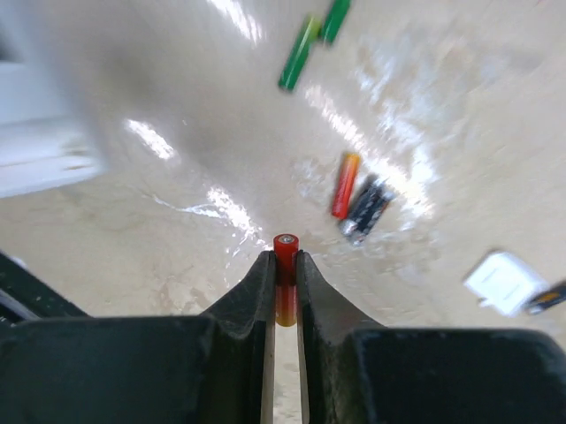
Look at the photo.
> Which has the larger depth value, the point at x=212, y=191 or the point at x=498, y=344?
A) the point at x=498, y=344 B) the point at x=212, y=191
B) the point at x=212, y=191
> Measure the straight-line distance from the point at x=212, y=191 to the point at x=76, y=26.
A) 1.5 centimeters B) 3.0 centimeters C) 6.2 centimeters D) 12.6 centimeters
D) 12.6 centimeters
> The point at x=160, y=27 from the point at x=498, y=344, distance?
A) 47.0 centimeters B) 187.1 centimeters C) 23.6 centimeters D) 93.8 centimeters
C) 23.6 centimeters
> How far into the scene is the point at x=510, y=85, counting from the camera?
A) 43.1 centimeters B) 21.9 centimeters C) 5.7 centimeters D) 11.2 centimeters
B) 21.9 centimeters
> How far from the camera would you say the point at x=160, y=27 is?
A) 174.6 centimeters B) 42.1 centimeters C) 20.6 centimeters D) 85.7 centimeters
C) 20.6 centimeters
